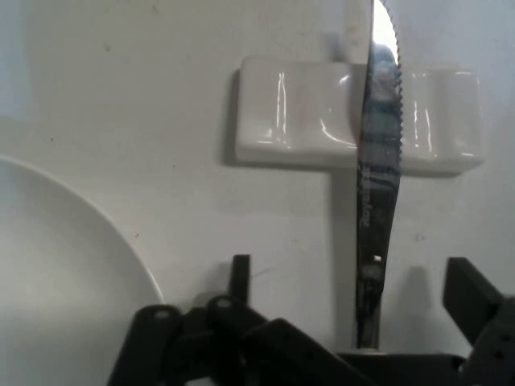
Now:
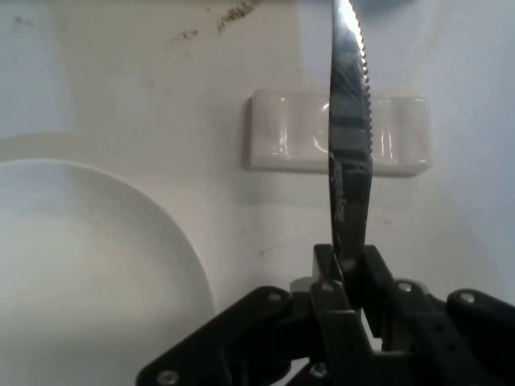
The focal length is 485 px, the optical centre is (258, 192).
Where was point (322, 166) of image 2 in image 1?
[334, 161]
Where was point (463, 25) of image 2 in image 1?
out of view
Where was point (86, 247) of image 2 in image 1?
[6, 271]
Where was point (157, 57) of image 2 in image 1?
[111, 13]
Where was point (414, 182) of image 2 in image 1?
[455, 184]
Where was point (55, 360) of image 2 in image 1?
out of view
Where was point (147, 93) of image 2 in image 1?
[97, 61]
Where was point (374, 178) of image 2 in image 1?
[404, 178]
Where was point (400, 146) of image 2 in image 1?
[441, 135]
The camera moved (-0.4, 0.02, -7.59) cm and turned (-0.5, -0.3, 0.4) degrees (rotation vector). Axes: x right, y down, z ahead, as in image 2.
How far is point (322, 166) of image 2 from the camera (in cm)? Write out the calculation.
Match in image 1: (334, 161)
Lens distortion: small
With the camera's turn undone = (334, 161) rotated by (0.5, 0.3, -0.4) degrees = (336, 156)
Parallax in x = 336 - 322 = 14 px
Pixels from centre = 336 - 258 = 78 px
Depth = (focal length * move right - pixels from centre * move ahead) / parallax = (485 * (-0.4) - 78 * (-7.59)) / 14 = (-194 - (-592.02)) / 14 = 398.02 / 14 = 28.4 cm
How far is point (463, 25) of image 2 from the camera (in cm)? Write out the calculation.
Match in image 1: out of view, so can't triangulate
Estimated depth ≈ 30.9 cm
